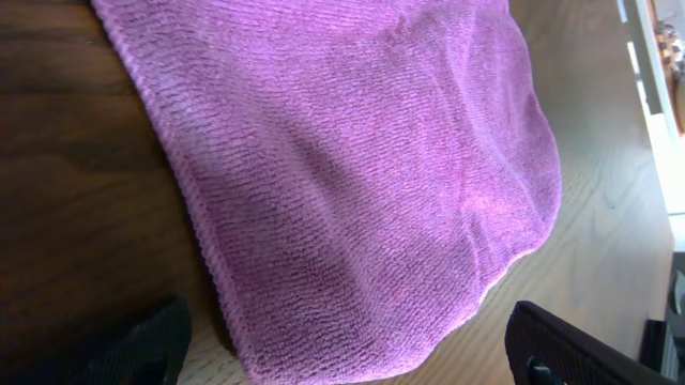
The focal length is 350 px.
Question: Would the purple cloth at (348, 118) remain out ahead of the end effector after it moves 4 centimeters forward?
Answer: yes

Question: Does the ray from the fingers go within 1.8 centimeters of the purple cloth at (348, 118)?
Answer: no

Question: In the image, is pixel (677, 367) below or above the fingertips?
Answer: below

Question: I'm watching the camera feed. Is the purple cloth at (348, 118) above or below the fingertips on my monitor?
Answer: above

